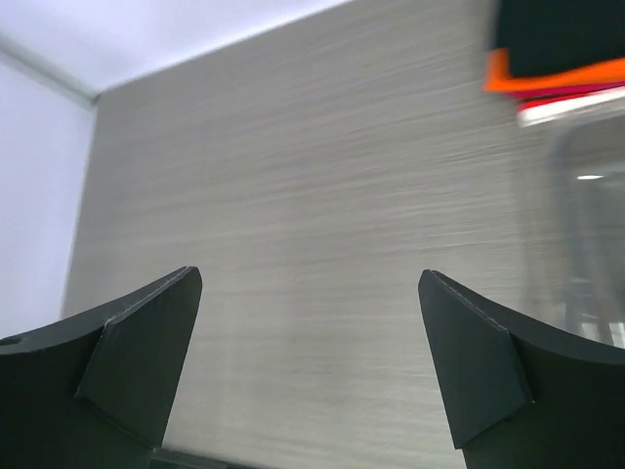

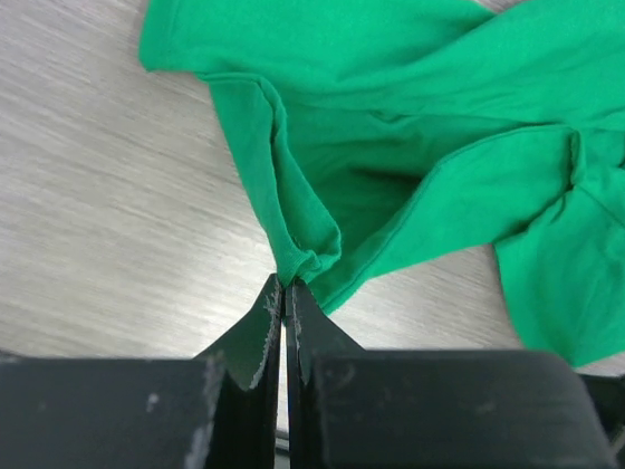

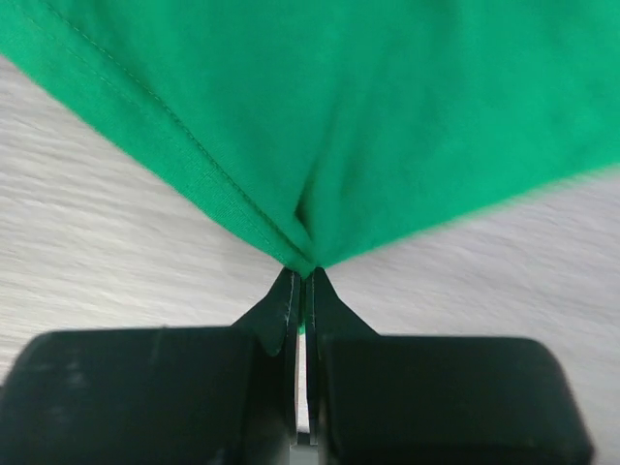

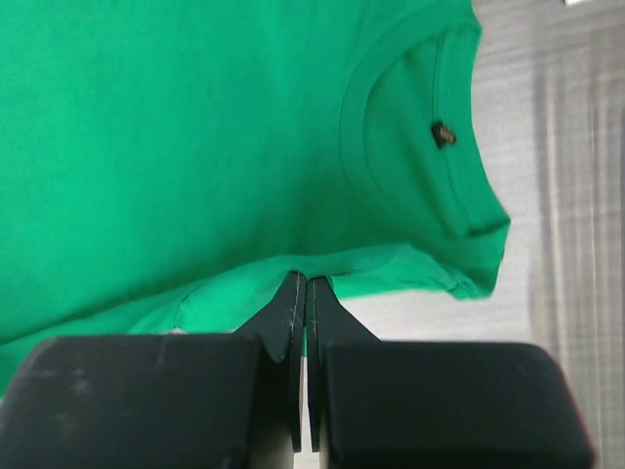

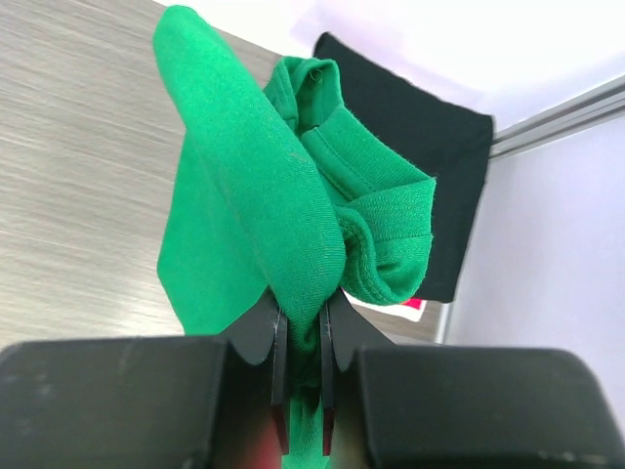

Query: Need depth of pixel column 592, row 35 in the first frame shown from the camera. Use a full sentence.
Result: Relative to the camera, pixel column 592, row 35 in the first frame shown sits at a depth of 364 millimeters.
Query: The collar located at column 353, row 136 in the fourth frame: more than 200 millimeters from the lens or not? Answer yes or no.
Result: Yes.
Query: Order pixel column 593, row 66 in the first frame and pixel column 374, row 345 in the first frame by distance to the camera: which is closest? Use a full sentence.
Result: When pixel column 593, row 66 in the first frame and pixel column 374, row 345 in the first frame are compared by distance to the camera, the closer is pixel column 593, row 66 in the first frame.
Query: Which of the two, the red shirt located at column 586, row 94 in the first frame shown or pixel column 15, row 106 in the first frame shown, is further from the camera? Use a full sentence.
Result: For the red shirt located at column 586, row 94 in the first frame shown versus pixel column 15, row 106 in the first frame shown, the deeper object is pixel column 15, row 106 in the first frame shown.
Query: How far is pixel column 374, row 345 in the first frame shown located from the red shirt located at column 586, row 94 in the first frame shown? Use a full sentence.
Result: The distance of pixel column 374, row 345 in the first frame shown from the red shirt located at column 586, row 94 in the first frame shown is about 374 millimeters.
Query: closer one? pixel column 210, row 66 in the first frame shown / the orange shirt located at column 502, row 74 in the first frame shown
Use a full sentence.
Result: Between pixel column 210, row 66 in the first frame shown and the orange shirt located at column 502, row 74 in the first frame shown, the lens is nearest to the orange shirt located at column 502, row 74 in the first frame shown.
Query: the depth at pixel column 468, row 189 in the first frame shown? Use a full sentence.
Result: The depth of pixel column 468, row 189 in the first frame shown is 472 millimeters.
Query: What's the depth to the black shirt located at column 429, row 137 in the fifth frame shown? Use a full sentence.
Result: Relative to the camera, the black shirt located at column 429, row 137 in the fifth frame shown sits at a depth of 439 millimeters.
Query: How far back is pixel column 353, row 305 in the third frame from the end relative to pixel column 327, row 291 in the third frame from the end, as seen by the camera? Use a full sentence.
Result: Relative to pixel column 327, row 291 in the third frame from the end, pixel column 353, row 305 in the third frame from the end is further back by 51 millimeters.
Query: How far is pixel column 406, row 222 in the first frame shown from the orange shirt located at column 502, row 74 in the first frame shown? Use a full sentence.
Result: The vector from pixel column 406, row 222 in the first frame shown to the orange shirt located at column 502, row 74 in the first frame shown has a length of 203 millimeters.
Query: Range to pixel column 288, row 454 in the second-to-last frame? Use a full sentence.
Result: The range from the camera to pixel column 288, row 454 in the second-to-last frame is 85 millimeters.
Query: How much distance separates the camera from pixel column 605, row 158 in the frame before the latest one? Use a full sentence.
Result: Pixel column 605, row 158 in the frame before the latest one lies at roughly 263 millimeters from the camera.
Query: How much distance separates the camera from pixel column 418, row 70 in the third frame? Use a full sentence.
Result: From where the picture was taken, pixel column 418, row 70 in the third frame is about 116 millimeters away.
